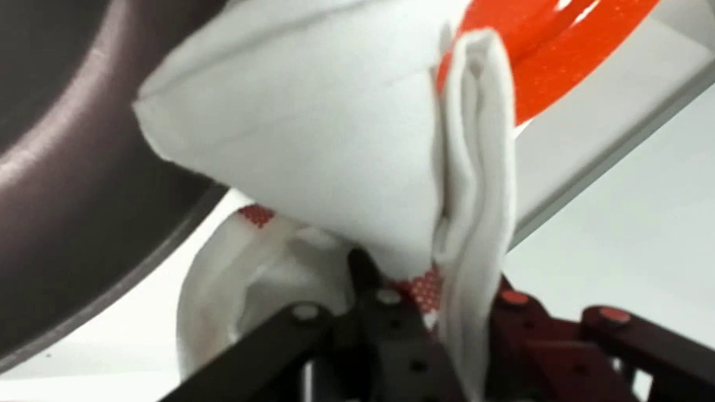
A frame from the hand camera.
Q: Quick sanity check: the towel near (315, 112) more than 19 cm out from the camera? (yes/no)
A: no
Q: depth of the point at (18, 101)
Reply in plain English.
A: Depth: 18.8 cm.
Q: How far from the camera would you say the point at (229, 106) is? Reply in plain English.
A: I'd say 13.8 cm.
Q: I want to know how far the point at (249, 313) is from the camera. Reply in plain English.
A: Depth: 14.6 cm.
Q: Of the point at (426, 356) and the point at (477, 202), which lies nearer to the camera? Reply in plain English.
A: The point at (426, 356) is closer.
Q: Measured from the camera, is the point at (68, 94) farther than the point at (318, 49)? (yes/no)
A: yes
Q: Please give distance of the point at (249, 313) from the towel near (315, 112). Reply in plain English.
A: Looks like 5.3 cm.
